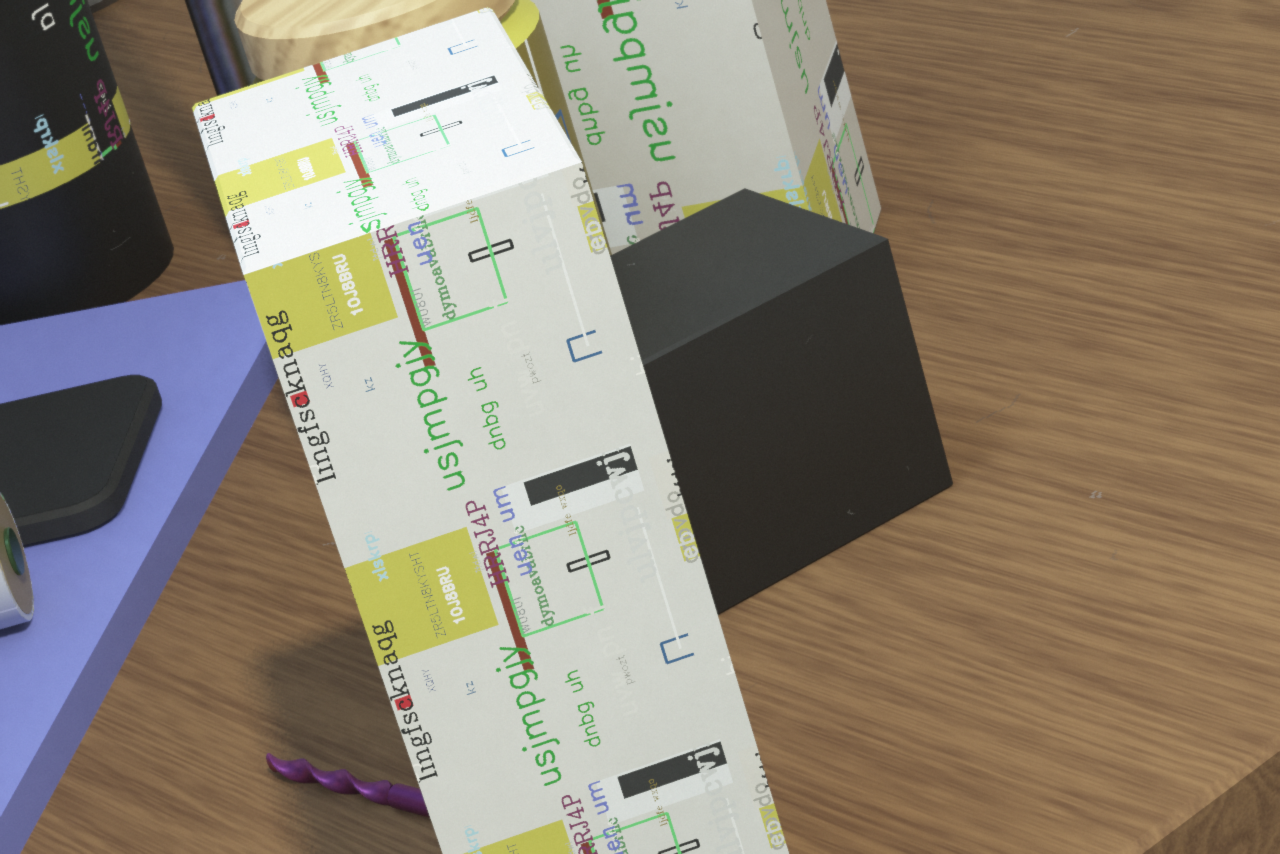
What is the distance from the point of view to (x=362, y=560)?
0.639 m

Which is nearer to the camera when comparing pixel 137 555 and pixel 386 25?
pixel 386 25

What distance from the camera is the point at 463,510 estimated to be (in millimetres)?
639

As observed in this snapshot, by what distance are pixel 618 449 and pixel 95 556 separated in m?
0.319

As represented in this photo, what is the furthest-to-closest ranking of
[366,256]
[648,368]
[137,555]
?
[137,555] → [648,368] → [366,256]

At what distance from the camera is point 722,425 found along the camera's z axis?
2.733 feet

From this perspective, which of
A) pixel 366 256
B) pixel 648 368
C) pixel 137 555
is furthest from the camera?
pixel 137 555

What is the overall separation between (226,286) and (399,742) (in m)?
0.264

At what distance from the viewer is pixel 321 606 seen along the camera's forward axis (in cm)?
90.1

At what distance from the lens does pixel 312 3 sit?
85.7 centimetres

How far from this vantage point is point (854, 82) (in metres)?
1.108

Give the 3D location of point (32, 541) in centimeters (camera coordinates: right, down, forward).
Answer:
(-14.6, 2.8, 94.6)

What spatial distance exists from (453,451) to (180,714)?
10.03 inches

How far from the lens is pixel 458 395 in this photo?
632 millimetres

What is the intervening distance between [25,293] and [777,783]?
39.1 centimetres

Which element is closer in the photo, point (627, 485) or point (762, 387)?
point (627, 485)

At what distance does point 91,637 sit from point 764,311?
0.179m

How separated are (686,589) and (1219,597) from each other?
0.587 ft

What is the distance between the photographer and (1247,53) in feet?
3.439

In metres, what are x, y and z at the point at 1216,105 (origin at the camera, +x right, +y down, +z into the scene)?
(0.150, -0.084, 1.022)

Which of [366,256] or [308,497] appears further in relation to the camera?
[308,497]

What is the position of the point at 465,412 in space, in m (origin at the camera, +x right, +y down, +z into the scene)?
(-0.028, -0.002, 0.633)

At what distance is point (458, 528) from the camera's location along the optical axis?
2.101ft
